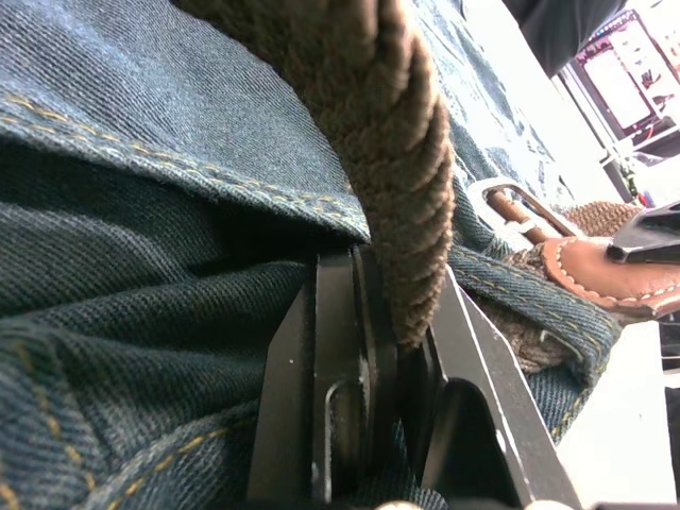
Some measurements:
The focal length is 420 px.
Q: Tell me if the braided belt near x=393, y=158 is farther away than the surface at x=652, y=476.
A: Nope.
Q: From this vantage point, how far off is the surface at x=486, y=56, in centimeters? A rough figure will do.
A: The surface at x=486, y=56 sits about 37 cm away.
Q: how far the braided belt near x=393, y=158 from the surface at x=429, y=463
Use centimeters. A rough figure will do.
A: I'd say 4 cm.
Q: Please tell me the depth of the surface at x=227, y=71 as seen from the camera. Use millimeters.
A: 118 mm.
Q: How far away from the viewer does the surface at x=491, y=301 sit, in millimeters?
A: 97 mm, roughly.
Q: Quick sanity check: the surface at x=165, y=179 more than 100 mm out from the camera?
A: Nope.
